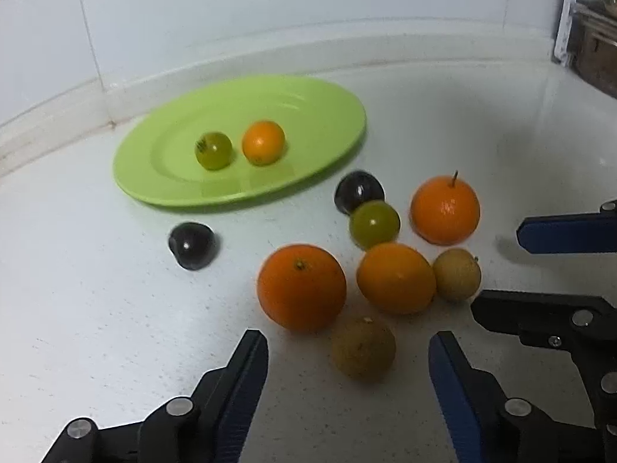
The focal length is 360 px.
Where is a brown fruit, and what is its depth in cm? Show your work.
Location: (363, 349)
Edges: (332, 337), (392, 360)
Size in the image = √((392 − 332)² + (360 − 337)²) = 64 px
Physical size ≈ 2.6 cm
Distance = focal length × physical size / size in the image = 360 × 2.6 / 64 = 14.6 cm
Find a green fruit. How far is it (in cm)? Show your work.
Location: (376, 222)
Edges: (350, 231), (398, 215)
Size in the image = √((398 − 350)² + (231 − 215)²) = 51 px
Physical size ≈ 2.6 cm
Distance = focal length × physical size / size in the image = 360 × 2.6 / 51 = 18.4 cm
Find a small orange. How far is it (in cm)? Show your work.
Location: (445, 206)
Edges: (411, 216), (479, 204)
Size in the image = √((479 − 411)² + (216 − 204)²) = 69 px
Physical size ≈ 3.8 cm
Distance = focal length × physical size / size in the image = 360 × 3.8 / 69 = 19.8 cm
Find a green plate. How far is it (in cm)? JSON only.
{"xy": [157, 169], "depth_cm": 24.0}
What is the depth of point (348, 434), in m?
0.127
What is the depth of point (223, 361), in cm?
14.8
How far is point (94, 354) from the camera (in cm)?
14.5
